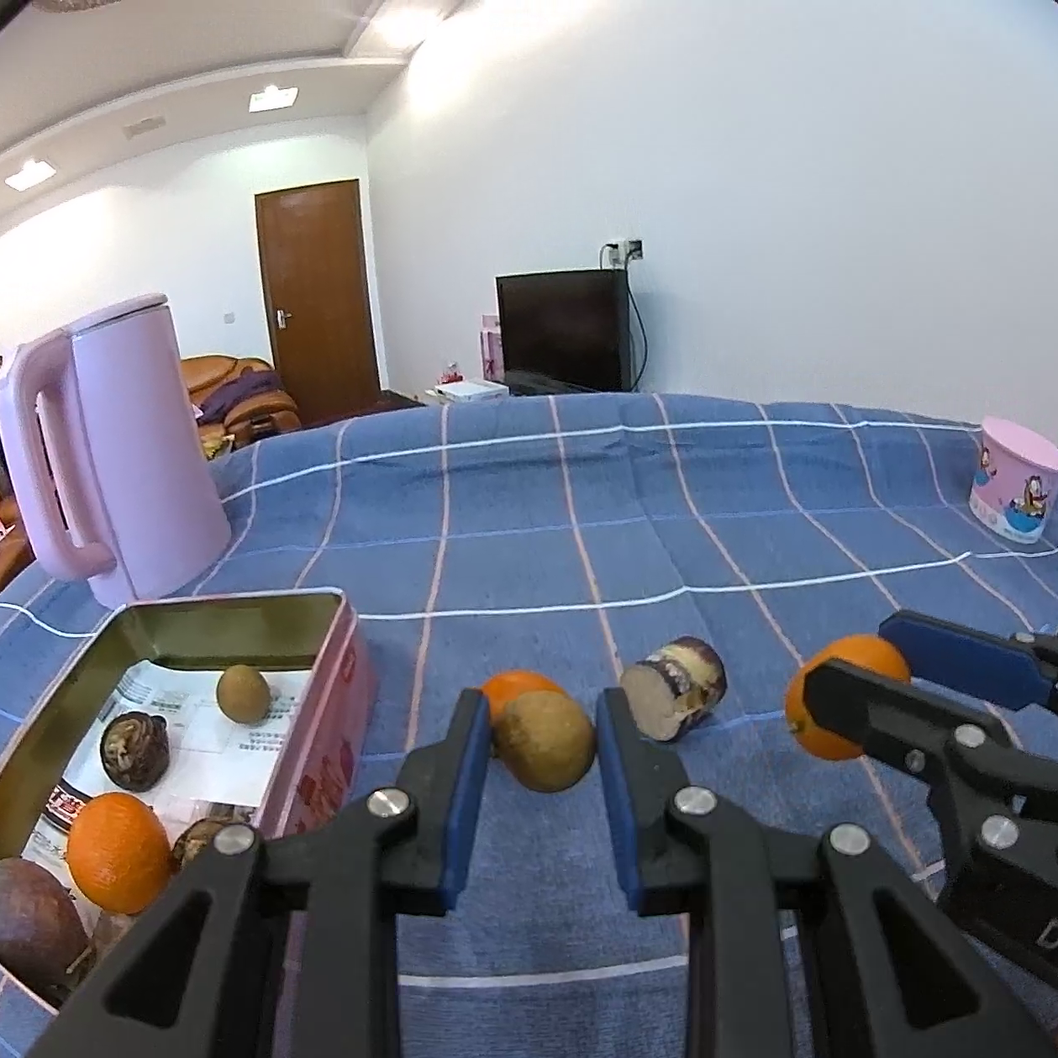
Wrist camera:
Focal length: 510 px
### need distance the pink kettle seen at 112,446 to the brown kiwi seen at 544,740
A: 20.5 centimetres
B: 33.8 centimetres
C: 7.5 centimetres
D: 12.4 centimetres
B

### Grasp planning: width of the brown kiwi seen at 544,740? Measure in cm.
2.3 centimetres

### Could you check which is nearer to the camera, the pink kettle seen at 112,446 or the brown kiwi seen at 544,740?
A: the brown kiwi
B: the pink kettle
A

